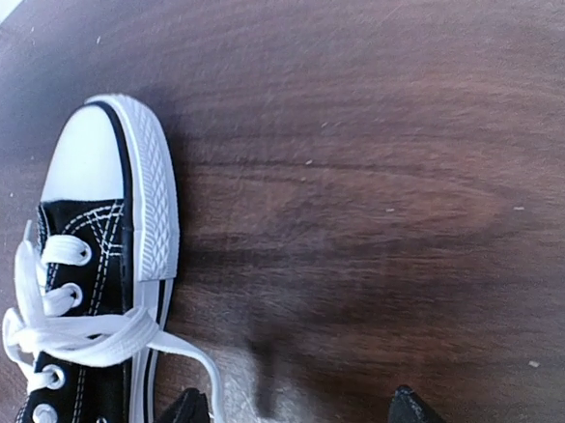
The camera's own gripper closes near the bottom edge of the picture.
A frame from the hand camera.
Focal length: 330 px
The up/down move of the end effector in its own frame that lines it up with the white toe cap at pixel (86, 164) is 64 millimeters up.
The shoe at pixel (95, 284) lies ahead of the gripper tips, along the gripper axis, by 29 millimeters.
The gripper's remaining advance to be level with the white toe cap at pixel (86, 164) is 60 millimeters.
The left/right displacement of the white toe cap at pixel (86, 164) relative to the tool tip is 91 millimeters left.
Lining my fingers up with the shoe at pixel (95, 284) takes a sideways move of 78 millimeters left.
